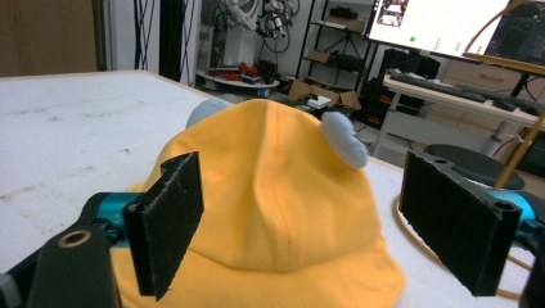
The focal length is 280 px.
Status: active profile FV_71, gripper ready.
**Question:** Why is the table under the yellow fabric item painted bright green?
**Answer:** The table isn't green; its surface is white.

**Question:** Say how far pixel (347, 82) is from pixel (278, 77). Measure in m. Leave out the unit.
**Answer:** 0.80

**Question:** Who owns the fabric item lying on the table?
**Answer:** The photo can't tell me who owns it.

**Question:** Find the distance between pixel (208, 69) and the camera. Measure in m. Leave out the unit.
**Answer:** 2.82

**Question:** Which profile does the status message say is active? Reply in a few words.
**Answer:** FV_71

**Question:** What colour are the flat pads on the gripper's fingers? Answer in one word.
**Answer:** Black

